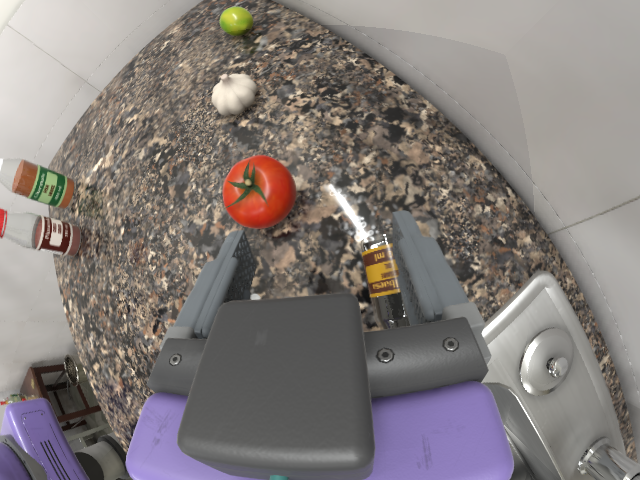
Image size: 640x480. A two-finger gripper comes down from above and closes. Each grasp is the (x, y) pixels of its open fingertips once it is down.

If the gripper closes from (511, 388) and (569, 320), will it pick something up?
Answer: Yes

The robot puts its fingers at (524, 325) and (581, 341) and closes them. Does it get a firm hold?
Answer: No

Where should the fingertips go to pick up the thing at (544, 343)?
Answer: [[514, 355], [572, 367]]

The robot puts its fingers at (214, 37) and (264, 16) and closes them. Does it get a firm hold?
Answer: Yes

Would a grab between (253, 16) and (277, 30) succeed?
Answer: No

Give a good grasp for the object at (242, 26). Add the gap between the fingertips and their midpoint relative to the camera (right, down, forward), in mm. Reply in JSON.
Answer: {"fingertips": [[218, 29], [259, 24]], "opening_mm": 80, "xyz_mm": [-124, -322, 313]}

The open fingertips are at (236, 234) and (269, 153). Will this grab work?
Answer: Yes

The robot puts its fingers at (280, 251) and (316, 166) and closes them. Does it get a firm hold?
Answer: No

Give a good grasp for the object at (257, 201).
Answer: [[233, 232], [291, 158]]

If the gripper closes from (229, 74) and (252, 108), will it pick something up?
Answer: Yes

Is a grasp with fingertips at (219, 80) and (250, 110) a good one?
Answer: Yes

